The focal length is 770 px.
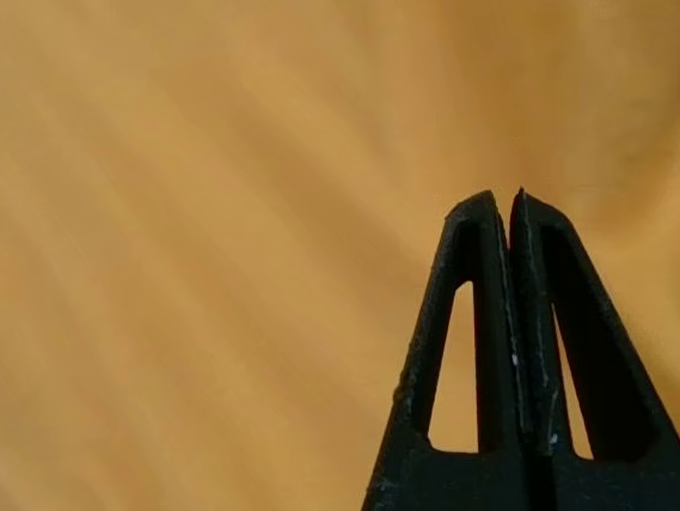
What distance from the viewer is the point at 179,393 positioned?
222 mm

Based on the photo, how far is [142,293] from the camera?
22.5 cm

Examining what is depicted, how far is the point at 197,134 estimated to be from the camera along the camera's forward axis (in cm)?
21.3

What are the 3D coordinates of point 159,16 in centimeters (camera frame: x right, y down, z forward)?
(-4.9, -6.5, 21.8)

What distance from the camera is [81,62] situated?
0.231 meters

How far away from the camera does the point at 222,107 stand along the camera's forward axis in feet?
0.687

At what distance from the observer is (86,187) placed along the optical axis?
0.757 ft

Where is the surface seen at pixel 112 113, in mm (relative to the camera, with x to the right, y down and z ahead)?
(-63, -40, 226)

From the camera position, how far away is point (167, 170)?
0.715 feet

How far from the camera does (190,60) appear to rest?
21.4cm

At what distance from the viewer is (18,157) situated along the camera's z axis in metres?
0.241
